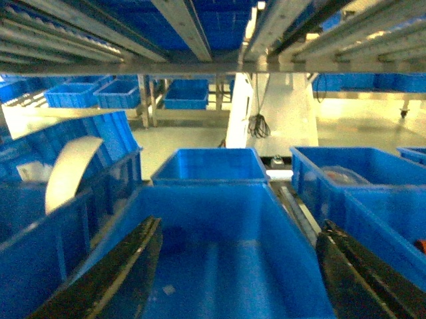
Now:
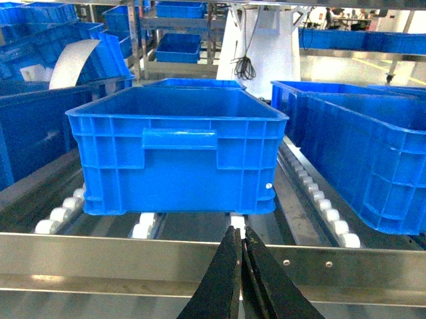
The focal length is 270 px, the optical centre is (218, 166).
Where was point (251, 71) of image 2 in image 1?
[265, 128]
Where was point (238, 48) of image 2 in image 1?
[250, 105]
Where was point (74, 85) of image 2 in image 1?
[73, 195]
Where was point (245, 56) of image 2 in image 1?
[258, 113]
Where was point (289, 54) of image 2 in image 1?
[305, 110]
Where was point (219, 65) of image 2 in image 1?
[230, 119]
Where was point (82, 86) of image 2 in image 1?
[82, 193]
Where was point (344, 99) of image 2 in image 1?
[388, 196]
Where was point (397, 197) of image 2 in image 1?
out of view
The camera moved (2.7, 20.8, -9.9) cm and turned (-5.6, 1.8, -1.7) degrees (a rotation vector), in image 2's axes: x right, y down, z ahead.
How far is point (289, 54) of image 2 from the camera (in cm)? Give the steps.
In image 1: (305, 110)
Lens distortion: small
With the camera's turn undone = (305, 110) rotated by (5.6, -1.8, 1.7) degrees = (300, 85)
Parallax in y = 85 - 54 = 31 px
Pixels from centre = 85 - 166 = -81 px
Depth = (focal length * move down - pixels from centre * move ahead) / parallax = (270 * 20.8 - (-81) * (-9.9)) / 31 = (5616 - 801.9) / 31 = 4814.1 / 31 = 155.3 cm
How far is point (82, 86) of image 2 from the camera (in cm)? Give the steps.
In image 1: (82, 193)
Lens distortion: small
With the camera's turn undone = (82, 193) rotated by (5.6, -1.8, 1.7) degrees = (71, 163)
Parallax in y = 163 - 86 = 77 px
Pixels from centre = 163 - 166 = -3 px
Depth = (focal length * move down - pixels from centre * move ahead) / parallax = (270 * 20.8 - (-3) * (-9.9)) / 77 = (5616 - 29.7) / 77 = 5586.3 / 77 = 72.5 cm
